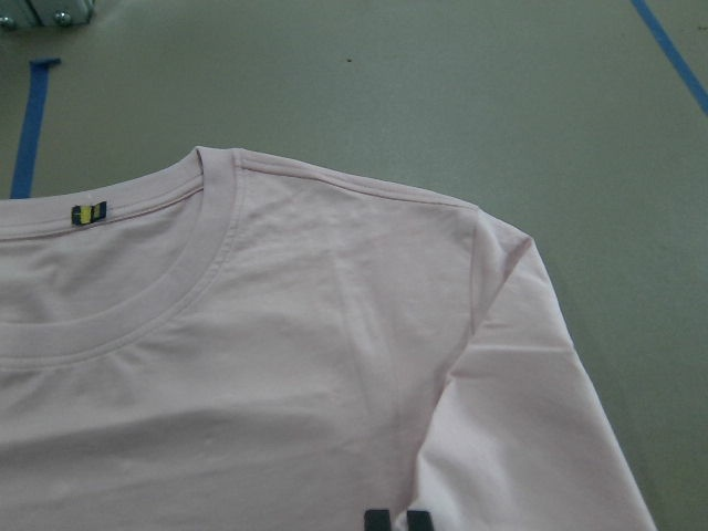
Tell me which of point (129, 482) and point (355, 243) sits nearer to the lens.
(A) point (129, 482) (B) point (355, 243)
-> A
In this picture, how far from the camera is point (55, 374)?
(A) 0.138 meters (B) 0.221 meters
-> B
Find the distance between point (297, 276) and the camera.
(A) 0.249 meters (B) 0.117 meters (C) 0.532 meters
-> A
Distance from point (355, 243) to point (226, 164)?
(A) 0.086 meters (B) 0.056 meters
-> A
